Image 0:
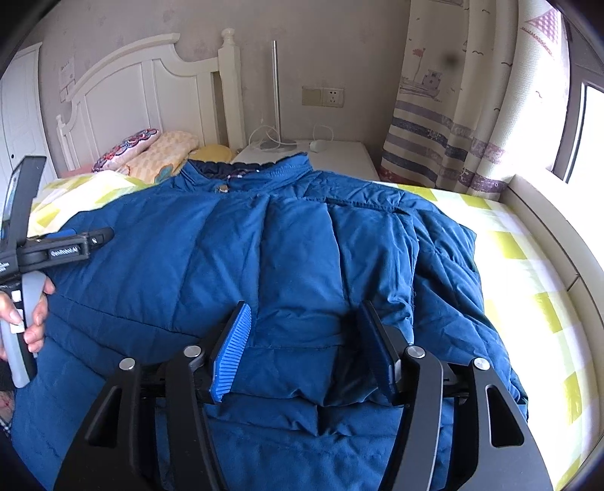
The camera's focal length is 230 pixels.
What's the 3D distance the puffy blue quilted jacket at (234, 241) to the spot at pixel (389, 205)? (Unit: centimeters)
around 16.1 cm
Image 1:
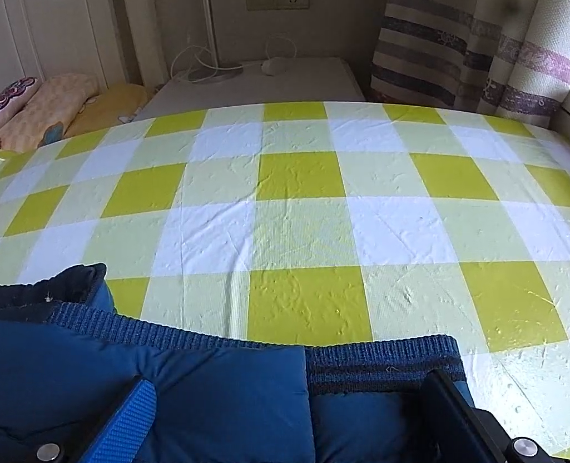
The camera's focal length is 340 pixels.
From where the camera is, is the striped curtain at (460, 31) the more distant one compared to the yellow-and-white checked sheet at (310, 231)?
yes
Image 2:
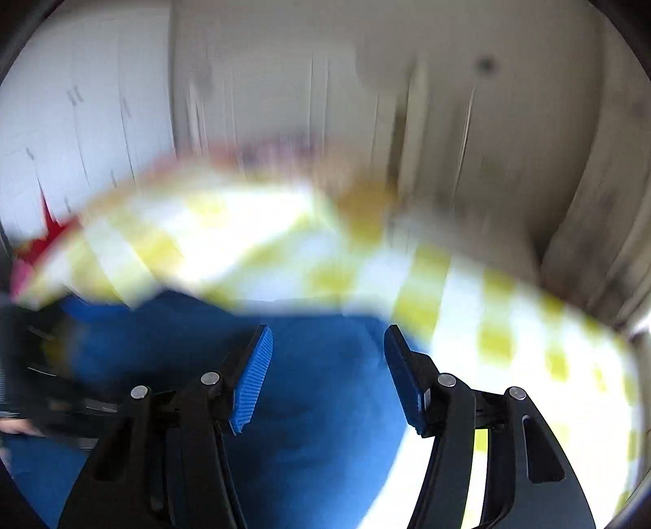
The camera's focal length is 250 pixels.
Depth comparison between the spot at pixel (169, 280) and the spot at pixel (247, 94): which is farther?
the spot at pixel (247, 94)
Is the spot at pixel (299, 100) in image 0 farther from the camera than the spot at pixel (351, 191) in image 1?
yes
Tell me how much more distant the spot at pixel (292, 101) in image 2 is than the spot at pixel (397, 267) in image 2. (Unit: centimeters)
around 66.2 cm
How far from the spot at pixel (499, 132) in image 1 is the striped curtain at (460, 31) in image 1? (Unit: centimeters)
around 39.6 cm
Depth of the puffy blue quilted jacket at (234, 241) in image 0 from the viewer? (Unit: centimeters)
around 14.7 cm
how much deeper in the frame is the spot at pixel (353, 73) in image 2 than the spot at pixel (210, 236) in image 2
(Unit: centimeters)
around 47.6 cm
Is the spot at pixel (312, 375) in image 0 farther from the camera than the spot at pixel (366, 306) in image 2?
no
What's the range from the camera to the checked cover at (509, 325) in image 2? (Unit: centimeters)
around 28.2 cm
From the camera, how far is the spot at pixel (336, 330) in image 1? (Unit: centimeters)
around 15.1 cm
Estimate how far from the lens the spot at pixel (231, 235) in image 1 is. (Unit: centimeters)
around 19.8 cm
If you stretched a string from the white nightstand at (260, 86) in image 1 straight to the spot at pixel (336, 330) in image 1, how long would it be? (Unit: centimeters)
around 73.0 cm
